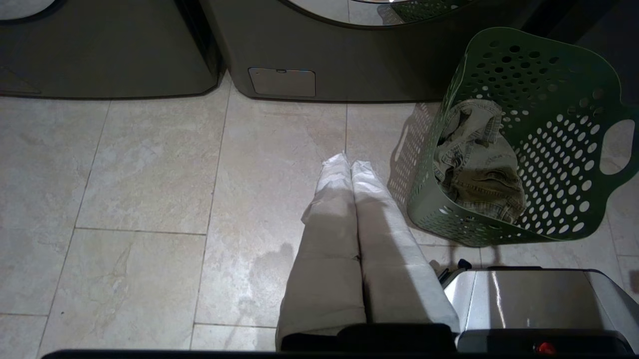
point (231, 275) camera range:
79.5 cm
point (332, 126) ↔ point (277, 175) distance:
20.7 cm
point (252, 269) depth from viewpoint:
79.8 cm
